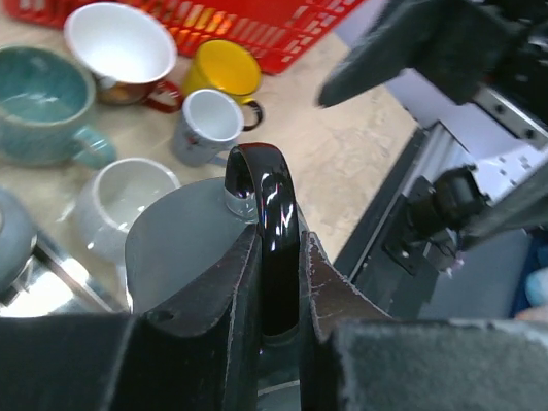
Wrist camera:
- Suppose two copies of the handle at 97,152 slid sideways at the same speed in opposite directions. Which way, right or left, is the one that exits the photo first going?
- Left.
- Between the claim that the yellow mug at 223,66 is further left than the handle and the claim that the handle is further left than the yellow mug at 223,66, which is mistaken, the second claim or the first claim?
- The first claim.
